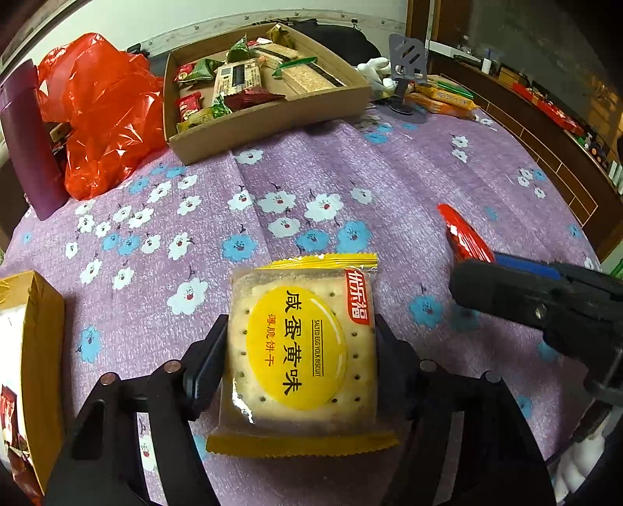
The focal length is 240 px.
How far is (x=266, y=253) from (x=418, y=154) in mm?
181

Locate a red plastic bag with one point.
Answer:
(101, 116)

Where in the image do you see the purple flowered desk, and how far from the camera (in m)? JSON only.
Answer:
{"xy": [409, 187], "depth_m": 0.177}

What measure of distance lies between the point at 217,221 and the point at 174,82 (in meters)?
0.265

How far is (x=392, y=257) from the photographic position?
0.480 ft

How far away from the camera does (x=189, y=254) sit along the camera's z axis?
0.149 metres

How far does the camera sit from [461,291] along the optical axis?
0.074 meters

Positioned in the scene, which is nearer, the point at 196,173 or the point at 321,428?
the point at 321,428

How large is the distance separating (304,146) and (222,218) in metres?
0.101

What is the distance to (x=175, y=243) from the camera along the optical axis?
0.508ft

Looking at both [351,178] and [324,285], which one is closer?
[324,285]

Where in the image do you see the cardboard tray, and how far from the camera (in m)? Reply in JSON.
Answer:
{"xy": [272, 116], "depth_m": 0.190}

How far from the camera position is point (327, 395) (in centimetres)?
8.6

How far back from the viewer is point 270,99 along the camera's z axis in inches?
6.90

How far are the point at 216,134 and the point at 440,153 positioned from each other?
0.232 m

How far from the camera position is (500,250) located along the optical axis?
0.136m

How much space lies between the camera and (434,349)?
0.369ft

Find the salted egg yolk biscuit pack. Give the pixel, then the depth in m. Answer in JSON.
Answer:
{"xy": [301, 350], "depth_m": 0.096}

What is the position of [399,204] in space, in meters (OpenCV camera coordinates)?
(0.075, -0.039, 0.169)

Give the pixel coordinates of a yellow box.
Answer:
[34, 350]

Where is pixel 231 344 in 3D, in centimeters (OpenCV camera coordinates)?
(-3.1, 4.0, 9.9)

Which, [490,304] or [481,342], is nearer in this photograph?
[490,304]
